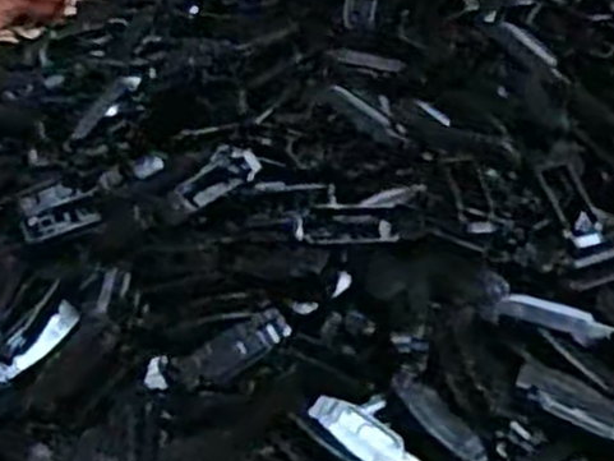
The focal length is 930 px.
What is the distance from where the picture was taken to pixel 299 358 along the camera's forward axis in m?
0.401

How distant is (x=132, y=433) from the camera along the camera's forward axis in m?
0.389

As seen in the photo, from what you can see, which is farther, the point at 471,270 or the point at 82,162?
the point at 82,162

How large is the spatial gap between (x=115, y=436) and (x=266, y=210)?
0.120m

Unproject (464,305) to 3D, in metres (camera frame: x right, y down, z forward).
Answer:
(0.065, 0.031, 0.403)

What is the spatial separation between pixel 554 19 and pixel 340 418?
0.230 metres

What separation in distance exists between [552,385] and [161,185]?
196 mm

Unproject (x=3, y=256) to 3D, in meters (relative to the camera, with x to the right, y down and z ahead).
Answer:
(-0.158, 0.013, 0.474)

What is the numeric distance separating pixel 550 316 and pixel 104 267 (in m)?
0.207

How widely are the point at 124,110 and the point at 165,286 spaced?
0.112 meters

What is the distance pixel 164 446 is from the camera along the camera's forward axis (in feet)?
1.278

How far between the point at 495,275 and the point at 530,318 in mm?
27

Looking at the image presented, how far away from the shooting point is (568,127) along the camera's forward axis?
447 mm

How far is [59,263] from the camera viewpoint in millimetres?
456

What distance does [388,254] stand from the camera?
1.359 feet

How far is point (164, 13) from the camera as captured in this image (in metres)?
0.529

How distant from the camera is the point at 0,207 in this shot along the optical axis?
491 mm

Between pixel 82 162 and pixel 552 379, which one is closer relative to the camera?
pixel 552 379

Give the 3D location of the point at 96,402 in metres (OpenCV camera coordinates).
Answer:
(-0.094, 0.076, 0.412)

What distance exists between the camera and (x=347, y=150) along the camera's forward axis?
1.458ft
